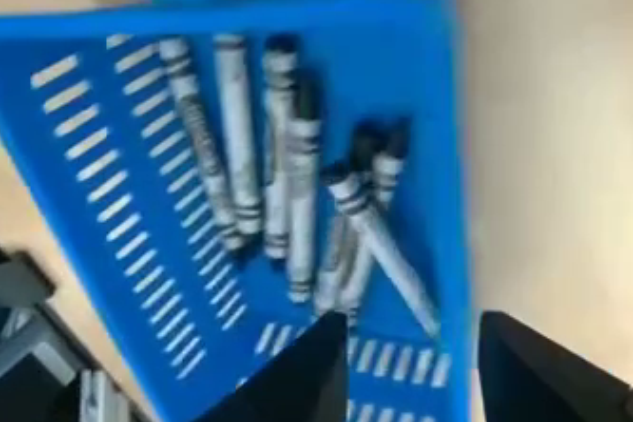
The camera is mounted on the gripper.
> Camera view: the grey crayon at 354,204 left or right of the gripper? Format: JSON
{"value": "left"}
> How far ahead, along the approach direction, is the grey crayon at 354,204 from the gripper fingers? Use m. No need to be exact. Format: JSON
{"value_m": 0.08}
